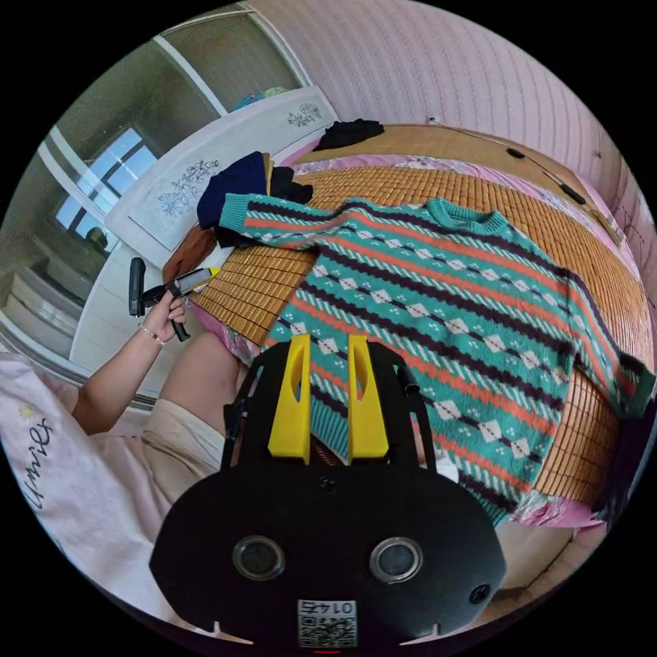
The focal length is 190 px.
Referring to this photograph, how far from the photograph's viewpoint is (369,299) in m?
0.350

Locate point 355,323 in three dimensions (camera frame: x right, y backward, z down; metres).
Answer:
(0.044, -0.339, -0.020)

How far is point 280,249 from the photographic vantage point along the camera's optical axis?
20.49 inches

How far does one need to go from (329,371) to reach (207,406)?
0.947ft

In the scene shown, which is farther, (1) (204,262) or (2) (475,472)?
(1) (204,262)

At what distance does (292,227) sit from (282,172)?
28.2 centimetres

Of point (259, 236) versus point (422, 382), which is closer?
point (422, 382)

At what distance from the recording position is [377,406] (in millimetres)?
73

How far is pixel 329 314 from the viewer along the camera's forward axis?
0.363 meters

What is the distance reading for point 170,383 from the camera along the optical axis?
34.6 cm

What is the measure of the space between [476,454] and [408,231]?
1.495 ft

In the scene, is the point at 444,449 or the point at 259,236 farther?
the point at 259,236

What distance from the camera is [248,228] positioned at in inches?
18.91

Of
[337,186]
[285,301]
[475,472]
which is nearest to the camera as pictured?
[475,472]

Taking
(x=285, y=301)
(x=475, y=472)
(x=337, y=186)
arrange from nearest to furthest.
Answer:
(x=475, y=472) → (x=285, y=301) → (x=337, y=186)

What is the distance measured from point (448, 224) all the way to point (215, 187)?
691mm

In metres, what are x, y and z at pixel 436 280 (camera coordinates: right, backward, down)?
(0.200, -0.321, -0.102)

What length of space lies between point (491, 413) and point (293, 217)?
0.642 m

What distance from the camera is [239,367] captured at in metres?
0.523

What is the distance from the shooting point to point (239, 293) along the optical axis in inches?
20.12

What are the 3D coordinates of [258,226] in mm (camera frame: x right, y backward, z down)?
(-211, -486, -316)

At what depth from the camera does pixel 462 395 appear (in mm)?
236

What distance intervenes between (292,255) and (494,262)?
486 millimetres
